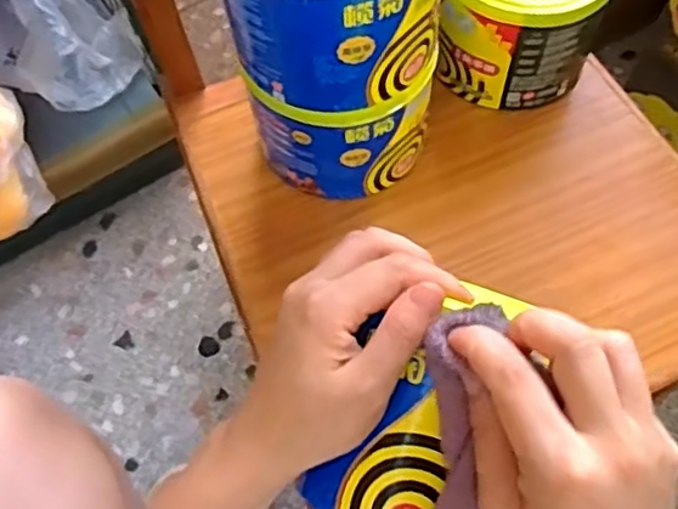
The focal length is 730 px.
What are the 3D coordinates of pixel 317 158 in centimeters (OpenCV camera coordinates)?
(-1.4, -7.0, 50.7)

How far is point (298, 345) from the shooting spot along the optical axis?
1.104ft

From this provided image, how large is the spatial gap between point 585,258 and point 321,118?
22.3 cm

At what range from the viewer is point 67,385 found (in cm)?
94.7

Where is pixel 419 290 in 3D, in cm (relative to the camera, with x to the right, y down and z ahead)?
(3.7, 1.4, 33.3)

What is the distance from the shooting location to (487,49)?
522mm

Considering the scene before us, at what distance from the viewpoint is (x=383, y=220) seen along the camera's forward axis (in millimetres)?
545

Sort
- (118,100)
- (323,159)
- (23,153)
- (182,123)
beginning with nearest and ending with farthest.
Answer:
1. (323,159)
2. (182,123)
3. (23,153)
4. (118,100)

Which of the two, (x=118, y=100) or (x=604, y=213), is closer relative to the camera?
(x=604, y=213)

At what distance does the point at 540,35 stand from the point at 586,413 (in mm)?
310

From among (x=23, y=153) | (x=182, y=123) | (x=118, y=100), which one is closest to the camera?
(x=182, y=123)

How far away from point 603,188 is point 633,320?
106mm

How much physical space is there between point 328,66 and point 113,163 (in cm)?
57.3

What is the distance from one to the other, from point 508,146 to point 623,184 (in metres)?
0.09

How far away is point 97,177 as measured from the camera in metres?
0.91

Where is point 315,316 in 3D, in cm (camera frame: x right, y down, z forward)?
(-1.0, 2.5, 33.4)

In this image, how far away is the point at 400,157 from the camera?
0.54m

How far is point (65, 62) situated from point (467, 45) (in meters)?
0.61

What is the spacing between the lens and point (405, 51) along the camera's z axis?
1.397ft

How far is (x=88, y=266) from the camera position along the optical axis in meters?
1.00

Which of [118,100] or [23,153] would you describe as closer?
[23,153]

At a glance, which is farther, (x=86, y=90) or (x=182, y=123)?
(x=86, y=90)

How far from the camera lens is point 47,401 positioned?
1.690ft
